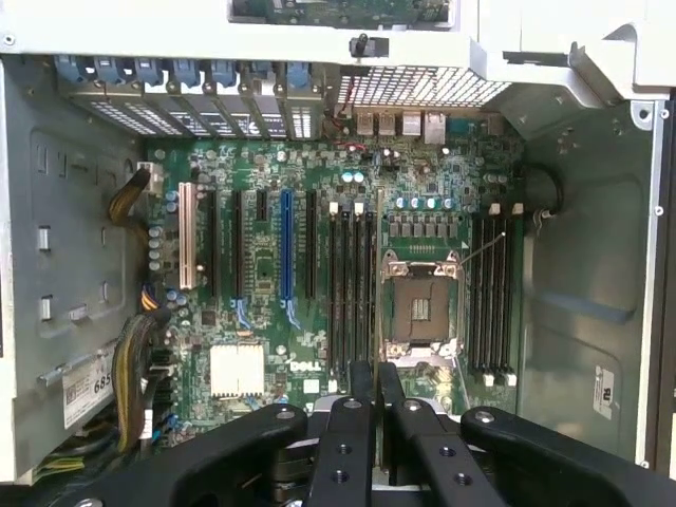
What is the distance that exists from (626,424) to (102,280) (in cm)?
35.4

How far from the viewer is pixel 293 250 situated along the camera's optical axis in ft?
1.163

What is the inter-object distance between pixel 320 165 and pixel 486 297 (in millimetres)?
185

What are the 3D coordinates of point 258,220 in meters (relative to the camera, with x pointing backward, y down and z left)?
(-0.348, -0.032, 0.066)

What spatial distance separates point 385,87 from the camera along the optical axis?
0.260m

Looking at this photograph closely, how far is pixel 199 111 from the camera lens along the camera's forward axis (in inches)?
10.77

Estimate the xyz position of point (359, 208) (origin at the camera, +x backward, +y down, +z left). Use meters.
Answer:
(-0.337, -0.040, -0.018)

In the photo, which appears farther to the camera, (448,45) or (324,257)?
(324,257)

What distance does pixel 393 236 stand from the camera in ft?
1.157

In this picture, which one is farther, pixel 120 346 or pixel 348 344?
pixel 348 344

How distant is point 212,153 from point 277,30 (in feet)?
0.549

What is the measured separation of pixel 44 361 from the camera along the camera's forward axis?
22.9cm

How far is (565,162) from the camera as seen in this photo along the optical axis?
1.002ft

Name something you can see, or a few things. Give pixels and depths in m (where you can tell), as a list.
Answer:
- ram (379,264)
- motherboard (264,317): 0.357 m
- processor socket (419,302): 0.363 m

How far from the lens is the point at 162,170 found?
1.128ft

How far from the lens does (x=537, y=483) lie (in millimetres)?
90

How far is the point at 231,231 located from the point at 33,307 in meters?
0.158

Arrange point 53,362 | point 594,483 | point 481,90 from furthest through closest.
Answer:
point 481,90, point 53,362, point 594,483
